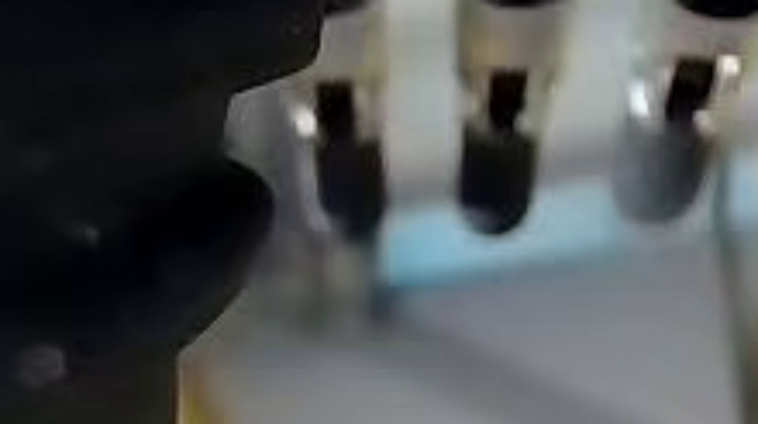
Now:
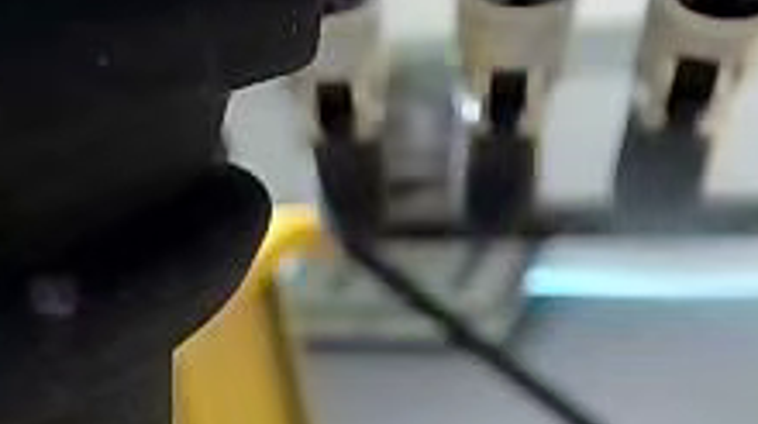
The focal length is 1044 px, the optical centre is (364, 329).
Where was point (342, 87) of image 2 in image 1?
on the gripper
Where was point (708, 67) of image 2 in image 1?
on the gripper
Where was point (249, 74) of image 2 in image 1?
on the gripper
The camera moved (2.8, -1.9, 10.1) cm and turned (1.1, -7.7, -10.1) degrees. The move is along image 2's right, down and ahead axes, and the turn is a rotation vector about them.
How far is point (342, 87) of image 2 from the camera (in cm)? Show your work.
Match in image 1: it moves with the camera, so can't triangulate
Depth by eye ≈ 14.9 cm
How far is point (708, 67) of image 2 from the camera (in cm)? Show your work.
Match in image 1: it moves with the camera, so can't triangulate
Depth by eye ≈ 14.5 cm
